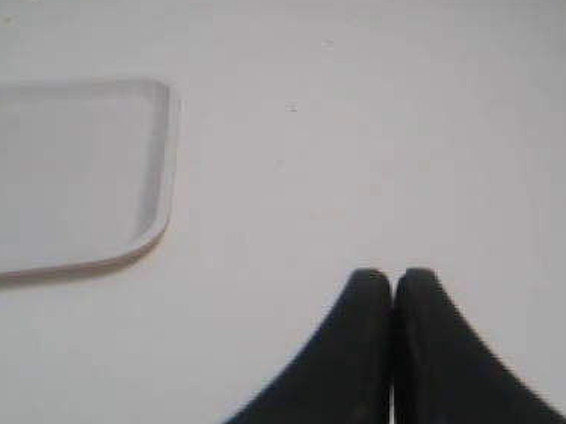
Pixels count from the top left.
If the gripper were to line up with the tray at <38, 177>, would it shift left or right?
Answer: Left.
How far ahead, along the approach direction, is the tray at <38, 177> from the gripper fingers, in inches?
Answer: 12.4 inches.
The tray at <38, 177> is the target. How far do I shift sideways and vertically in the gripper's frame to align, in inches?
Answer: 8.0 inches left, then 3.8 inches down.
